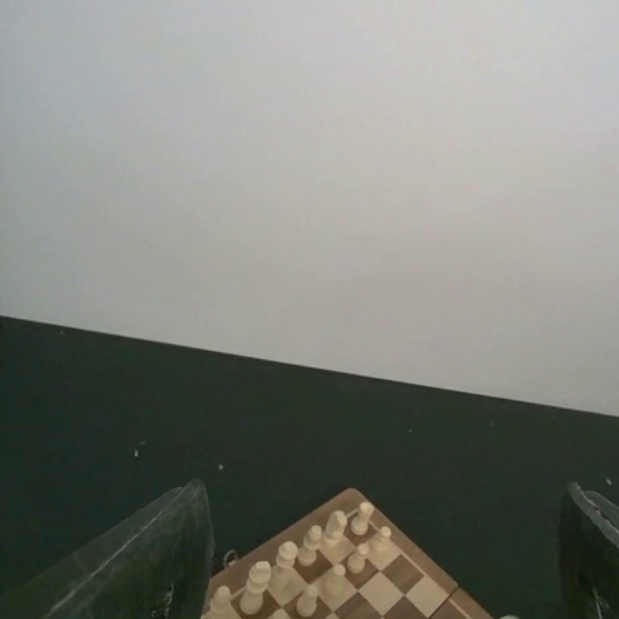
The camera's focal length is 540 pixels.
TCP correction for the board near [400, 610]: right: 12 millimetres / down: 345 millimetres
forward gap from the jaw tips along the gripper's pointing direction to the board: 243 millimetres
